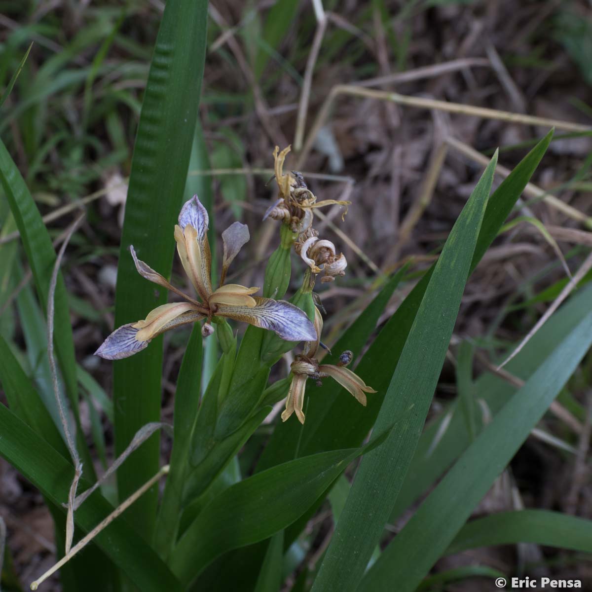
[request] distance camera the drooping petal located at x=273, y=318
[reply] 26.6 centimeters
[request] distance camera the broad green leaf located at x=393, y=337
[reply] 31.5 centimeters
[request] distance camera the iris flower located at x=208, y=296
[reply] 28.2 centimeters
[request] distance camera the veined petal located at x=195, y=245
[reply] 28.2 centimeters
